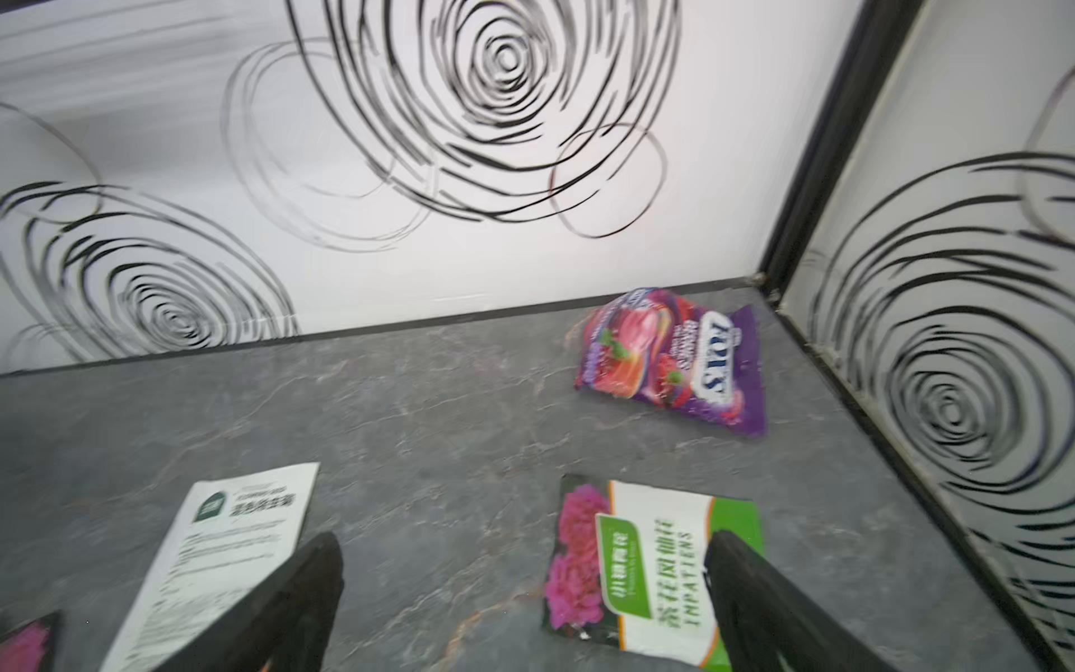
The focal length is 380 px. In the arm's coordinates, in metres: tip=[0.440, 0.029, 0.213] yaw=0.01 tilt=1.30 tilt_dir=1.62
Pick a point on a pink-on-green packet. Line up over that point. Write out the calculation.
Pink-on-green packet: at (650, 567)
Going straight down, the gripper lands: below the image
Gap right in the image ≈ 0.062 m
Gap up in the image ≈ 0.057 m
Image right, in the arm's axes = (cos(yaw), sin(yaw)) = (cos(0.01), sin(0.01)) = (1.000, 0.010)
Image up, in the arm's axes = (-sin(yaw), cos(yaw)) = (-0.010, 1.000)
Move = gap right × image right + gap up × image up = 0.062 × (1.000, 0.010) + 0.057 × (-0.010, 1.000) = (0.061, 0.058) m
Target = tip + move = (0.440, 0.029) + (0.061, 0.058) = (0.501, 0.087) m
Distance to move = √(0.061² + 0.058²) = 0.084 m
Already lined up (within 0.02 m)? 0.084 ≥ 0.02, so no
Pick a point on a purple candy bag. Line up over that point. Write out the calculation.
Purple candy bag: at (676, 359)
Going straight down, the gripper lands: below the image
Gap right in the image ≈ 0.116 m
Gap up in the image ≈ 0.211 m
Image right, in the arm's axes = (cos(yaw), sin(yaw)) = (cos(0.01), sin(0.01)) = (1.000, 0.010)
Image up, in the arm's axes = (-sin(yaw), cos(yaw)) = (-0.010, 1.000)
Move = gap right × image right + gap up × image up = 0.116 × (1.000, 0.010) + 0.211 × (-0.010, 1.000) = (0.114, 0.212) m
Target = tip + move = (0.440, 0.029) + (0.114, 0.212) = (0.554, 0.241) m
Distance to move = √(0.114² + 0.212²) = 0.241 m
Already lined up (within 0.02 m)? 0.241 ≥ 0.02, so no
